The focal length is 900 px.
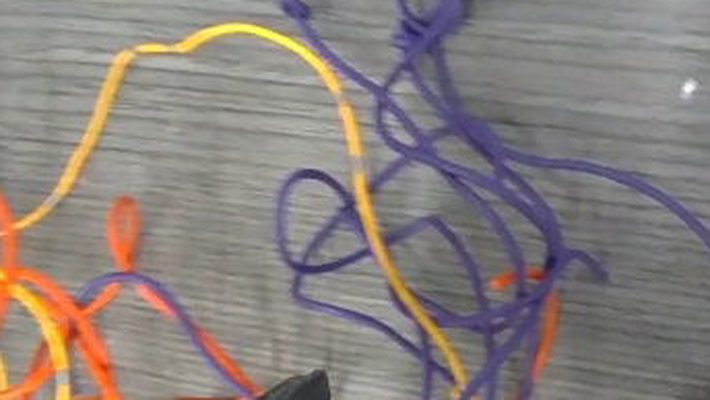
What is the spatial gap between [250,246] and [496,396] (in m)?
0.065

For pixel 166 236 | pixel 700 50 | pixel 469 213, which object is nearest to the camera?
pixel 700 50

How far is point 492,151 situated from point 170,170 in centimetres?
7.5

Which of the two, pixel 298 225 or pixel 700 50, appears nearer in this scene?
pixel 700 50

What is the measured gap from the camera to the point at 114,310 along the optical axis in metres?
0.226

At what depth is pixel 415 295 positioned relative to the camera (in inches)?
7.66

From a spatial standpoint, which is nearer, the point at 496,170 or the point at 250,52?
the point at 496,170

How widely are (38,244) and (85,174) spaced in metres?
0.022

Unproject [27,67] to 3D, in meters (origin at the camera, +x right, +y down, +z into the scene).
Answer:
(-0.073, -0.030, 0.229)

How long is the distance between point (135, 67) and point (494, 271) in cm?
9.4

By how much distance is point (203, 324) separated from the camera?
0.711 ft

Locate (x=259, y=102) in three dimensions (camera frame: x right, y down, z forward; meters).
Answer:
(-0.020, -0.021, 0.207)

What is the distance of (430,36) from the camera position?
0.619 feet

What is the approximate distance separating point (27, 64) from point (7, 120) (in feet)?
0.047

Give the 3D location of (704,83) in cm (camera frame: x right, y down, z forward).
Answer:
(6.8, -2.3, 16.8)

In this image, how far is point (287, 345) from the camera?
0.208 metres

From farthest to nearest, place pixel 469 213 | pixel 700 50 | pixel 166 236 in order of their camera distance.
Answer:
pixel 166 236
pixel 469 213
pixel 700 50

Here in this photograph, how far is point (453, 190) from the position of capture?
0.190 meters

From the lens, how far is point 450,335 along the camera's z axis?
193 millimetres

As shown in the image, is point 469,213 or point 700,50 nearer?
point 700,50

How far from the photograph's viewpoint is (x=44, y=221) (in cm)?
23.1

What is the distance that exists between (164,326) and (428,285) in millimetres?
66

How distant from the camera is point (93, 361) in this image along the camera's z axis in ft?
0.741
